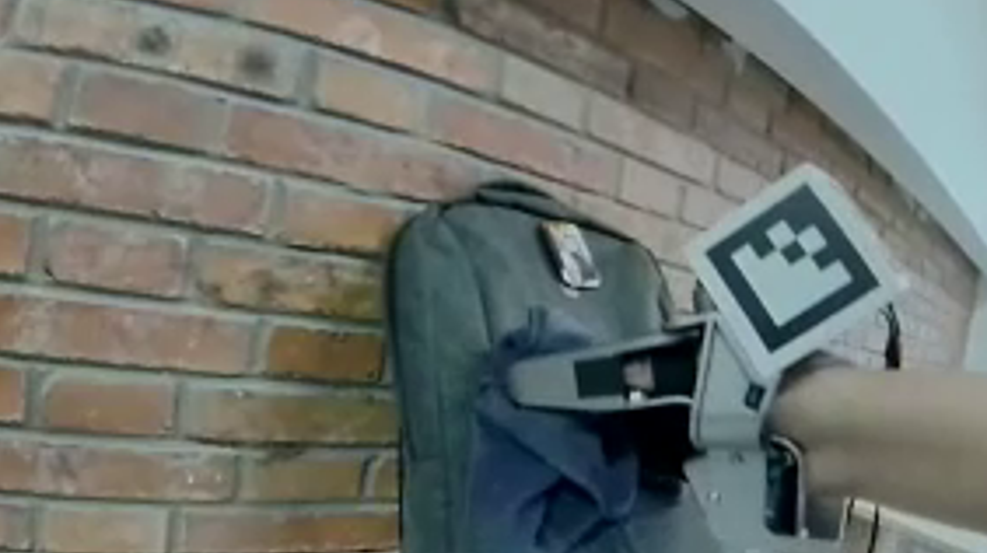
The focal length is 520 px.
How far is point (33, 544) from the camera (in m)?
0.361
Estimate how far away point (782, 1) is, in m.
0.477
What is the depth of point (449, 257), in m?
0.383
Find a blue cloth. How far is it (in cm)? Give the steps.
Location: (551, 491)
Edges: (474, 446), (628, 446)
Size in the image = 628 - 474 = 154 px
Real size ≈ 8.3 cm
Depth = focal length * real size / size in the image = 520 * 8.3 / 154 = 28.0 cm
